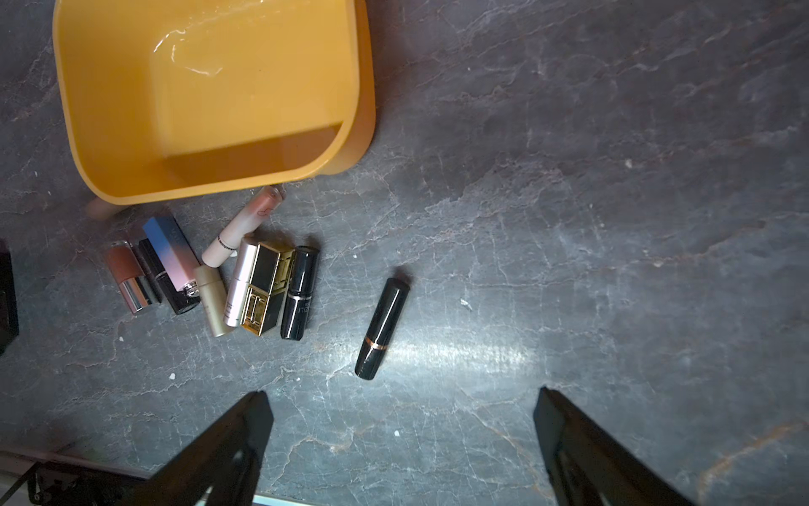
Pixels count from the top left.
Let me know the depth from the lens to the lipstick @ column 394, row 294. approximately 221 mm
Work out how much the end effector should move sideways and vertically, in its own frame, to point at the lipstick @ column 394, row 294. left by 5 mm, down by 41 mm
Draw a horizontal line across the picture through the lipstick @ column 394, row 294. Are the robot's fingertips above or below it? below
